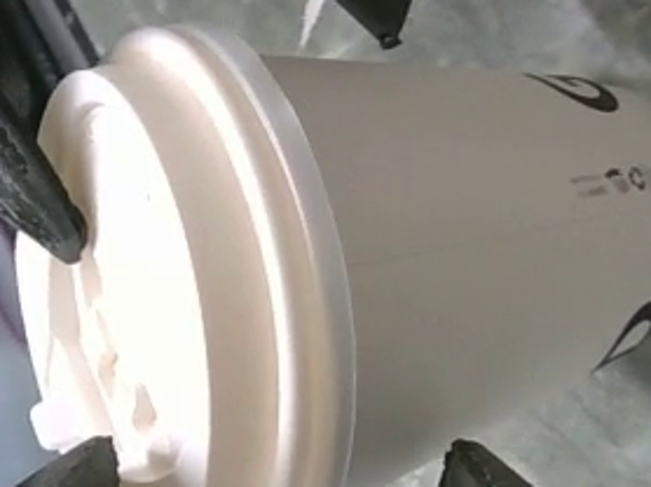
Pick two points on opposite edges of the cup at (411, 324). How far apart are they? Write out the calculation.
Real span ~ 12.1 cm
Endpoints: (19, 273), (629, 353)
Apparent span = sqrt((629 - 19)**2 + (353 - 273)**2) = 615 px
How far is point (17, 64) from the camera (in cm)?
47.3
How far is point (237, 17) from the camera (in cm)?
31.5
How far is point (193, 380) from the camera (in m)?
0.126
